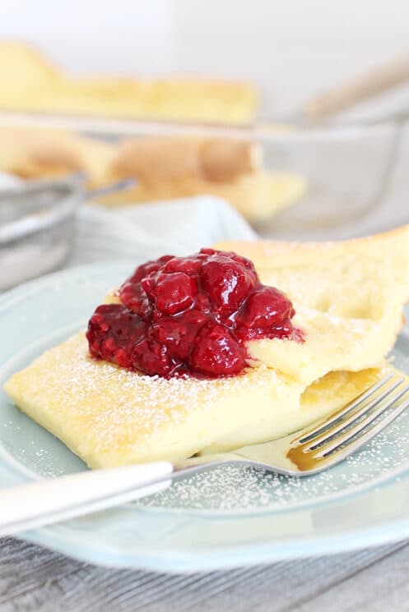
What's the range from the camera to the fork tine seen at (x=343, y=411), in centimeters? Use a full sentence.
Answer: From the viewpoint of this photo, the fork tine seen at (x=343, y=411) is 36.1 centimetres away.
